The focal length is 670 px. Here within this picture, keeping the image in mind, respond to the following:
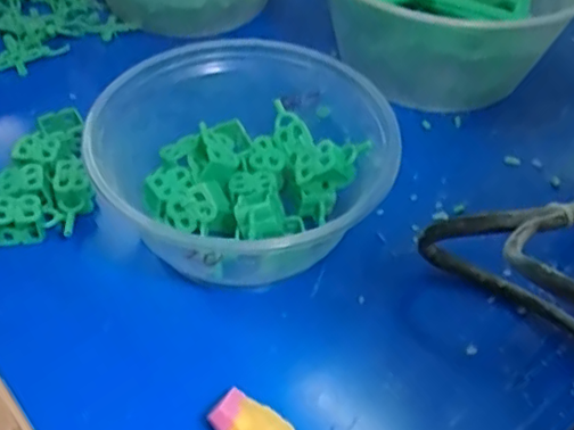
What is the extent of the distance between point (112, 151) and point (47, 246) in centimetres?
6.0

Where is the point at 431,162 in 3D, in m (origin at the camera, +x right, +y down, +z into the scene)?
(0.079, -0.029, 0.373)

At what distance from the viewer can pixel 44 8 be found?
0.454m

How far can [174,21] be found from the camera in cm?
43.1

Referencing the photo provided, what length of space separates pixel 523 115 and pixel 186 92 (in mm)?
202

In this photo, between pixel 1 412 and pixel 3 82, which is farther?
pixel 3 82

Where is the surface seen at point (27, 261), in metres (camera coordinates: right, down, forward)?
(-0.125, 0.022, 0.318)

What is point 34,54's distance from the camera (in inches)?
16.50

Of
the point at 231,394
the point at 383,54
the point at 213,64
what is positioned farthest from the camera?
the point at 383,54

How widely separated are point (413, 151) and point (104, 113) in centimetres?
17.1

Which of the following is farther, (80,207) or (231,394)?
(80,207)

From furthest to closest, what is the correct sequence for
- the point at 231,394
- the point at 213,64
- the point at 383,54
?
1. the point at 383,54
2. the point at 213,64
3. the point at 231,394

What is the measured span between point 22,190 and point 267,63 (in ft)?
0.451

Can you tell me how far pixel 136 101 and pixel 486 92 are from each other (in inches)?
7.85

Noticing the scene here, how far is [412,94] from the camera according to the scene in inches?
15.95

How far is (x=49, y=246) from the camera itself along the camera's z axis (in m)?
0.324

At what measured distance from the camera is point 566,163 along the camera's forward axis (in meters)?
0.377

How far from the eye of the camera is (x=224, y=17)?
0.431 metres

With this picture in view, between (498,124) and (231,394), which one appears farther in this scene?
(498,124)

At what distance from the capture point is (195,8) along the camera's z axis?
424 mm

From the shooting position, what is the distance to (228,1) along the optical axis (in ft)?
1.384

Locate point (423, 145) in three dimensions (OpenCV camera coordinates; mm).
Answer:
(76, -39, 381)

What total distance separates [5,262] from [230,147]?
123mm
